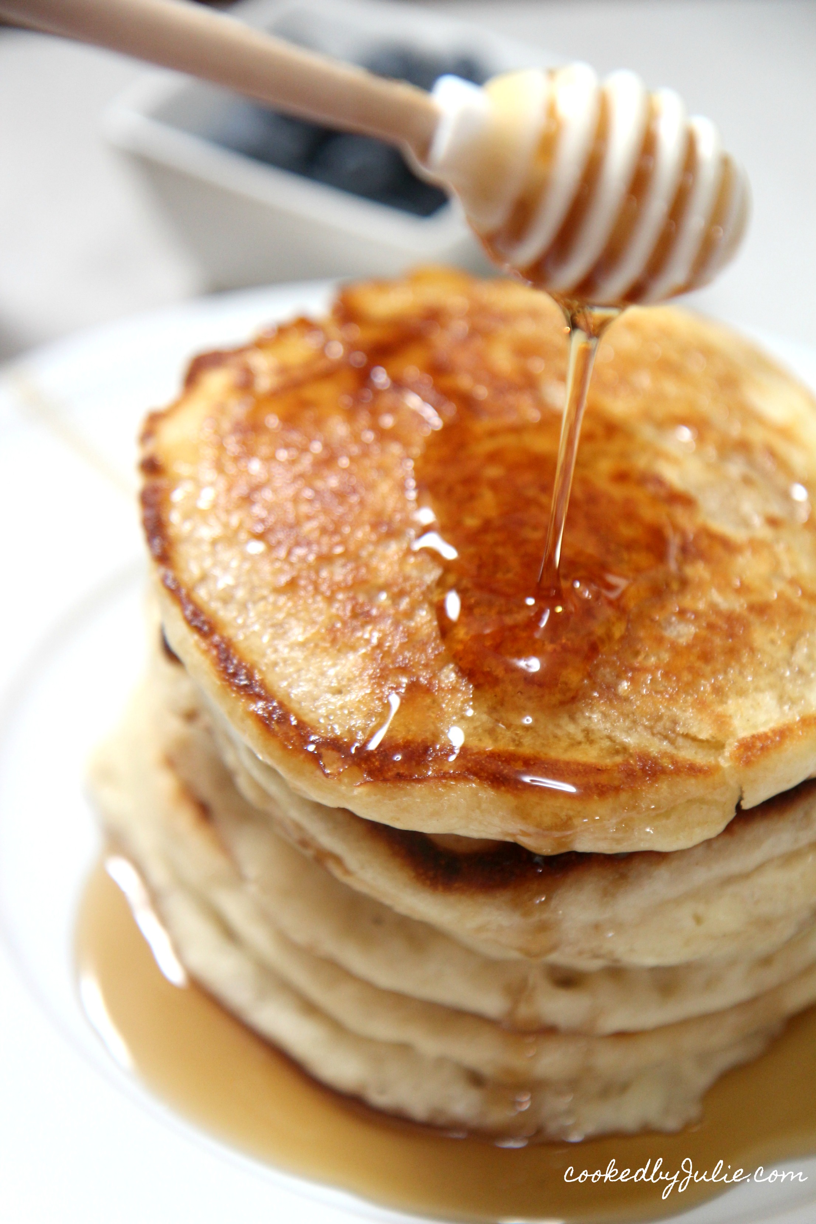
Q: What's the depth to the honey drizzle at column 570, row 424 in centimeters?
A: Around 24.3 cm
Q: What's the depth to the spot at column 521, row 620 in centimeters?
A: Around 24.3 cm
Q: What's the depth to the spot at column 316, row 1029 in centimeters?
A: Around 26.7 cm
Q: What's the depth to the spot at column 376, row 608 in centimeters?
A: Around 24.9 cm
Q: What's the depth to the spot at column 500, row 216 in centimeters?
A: Around 22.3 cm
